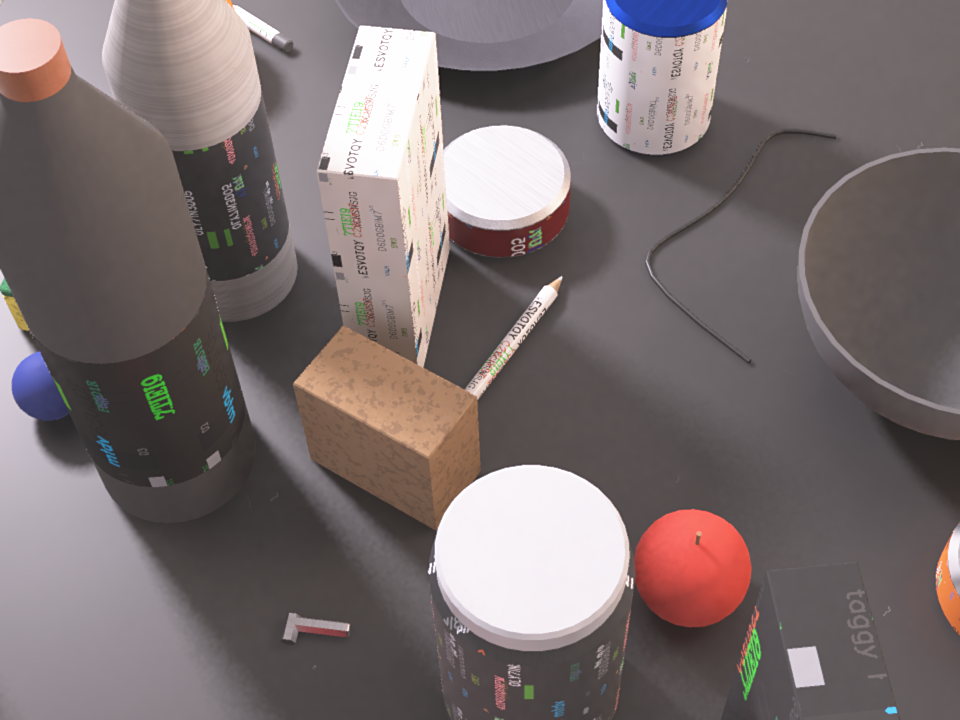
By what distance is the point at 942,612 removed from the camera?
0.759 m

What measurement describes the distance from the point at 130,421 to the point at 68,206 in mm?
148

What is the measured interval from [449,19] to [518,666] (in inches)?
21.58

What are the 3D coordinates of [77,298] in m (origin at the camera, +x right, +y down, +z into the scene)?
(-0.174, -0.027, 0.631)

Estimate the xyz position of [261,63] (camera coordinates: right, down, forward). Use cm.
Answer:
(-15.0, -20.4, 100.1)

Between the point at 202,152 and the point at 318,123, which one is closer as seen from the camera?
the point at 202,152

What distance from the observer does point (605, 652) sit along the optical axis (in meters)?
0.625

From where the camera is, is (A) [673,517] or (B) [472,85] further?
(B) [472,85]

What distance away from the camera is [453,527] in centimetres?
62.1

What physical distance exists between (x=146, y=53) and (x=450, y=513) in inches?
10.88

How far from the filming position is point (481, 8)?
40.18 inches

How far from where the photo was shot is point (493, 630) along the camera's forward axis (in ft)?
1.953

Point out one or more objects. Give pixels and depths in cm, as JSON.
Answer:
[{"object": "can", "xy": [659, 72], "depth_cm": 87.8}]

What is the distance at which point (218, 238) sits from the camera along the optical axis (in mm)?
813

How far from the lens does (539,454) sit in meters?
0.819

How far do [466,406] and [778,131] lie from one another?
1.096 ft

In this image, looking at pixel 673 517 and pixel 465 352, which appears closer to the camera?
pixel 673 517

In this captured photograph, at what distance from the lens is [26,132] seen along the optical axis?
0.583 meters
